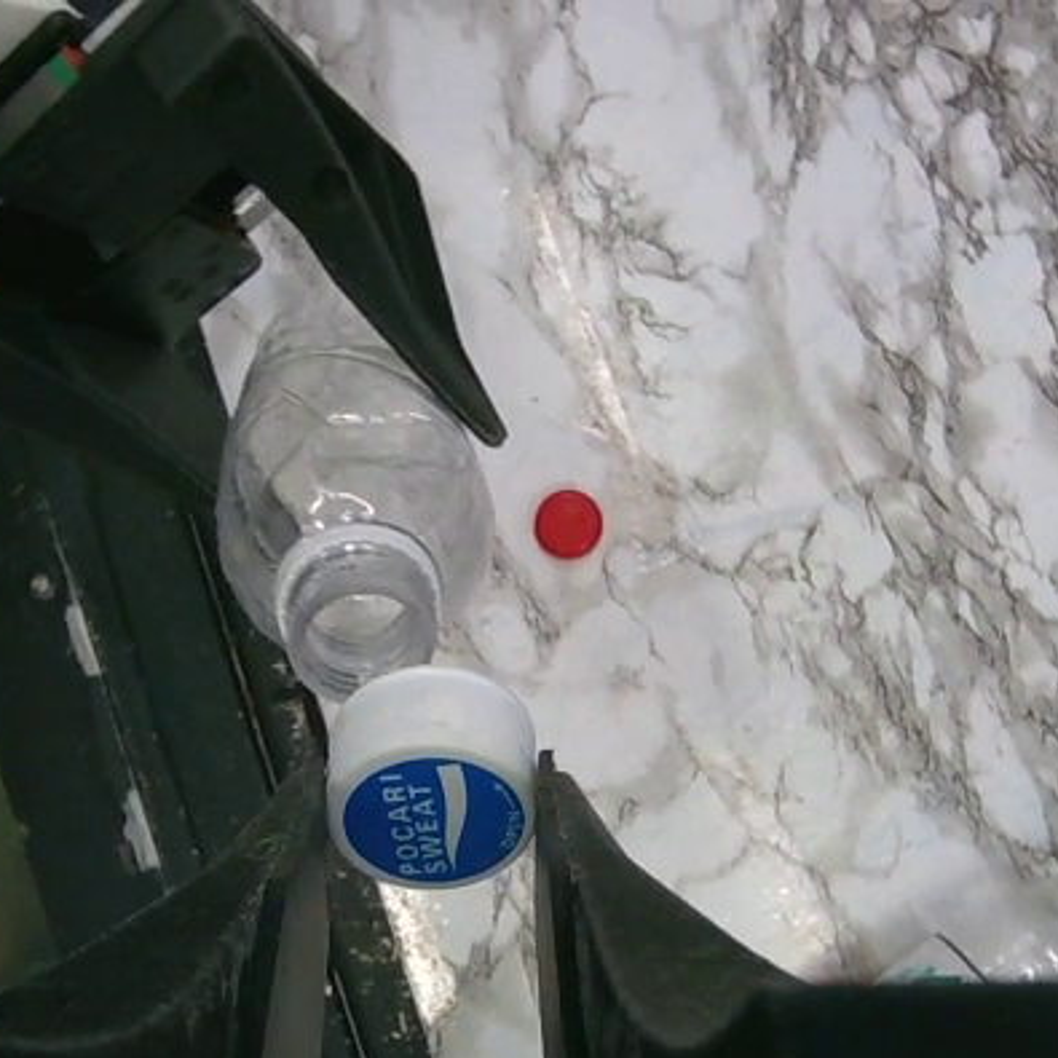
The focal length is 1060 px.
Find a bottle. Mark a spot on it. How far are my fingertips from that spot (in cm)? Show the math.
Where the fingertips would meet: pixel (438, 788), depth: about 14.9 cm
Bottle: pixel (352, 488), depth: about 21.0 cm
Ahead = object depth - fingertip depth = 21.0 - 14.9 = 6.1 cm
Right of the fingertips: about -2.0 cm
Down from the fingertips: about -5.2 cm
Total distance = sqrt(ahead^2 + right^2 + down^2) = sqrt(6.1^2 + (-2.0)^2 + (-5.2)^2) = 8.3 cm
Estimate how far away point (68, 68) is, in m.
0.195
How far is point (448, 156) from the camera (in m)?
0.497
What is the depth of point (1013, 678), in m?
0.477
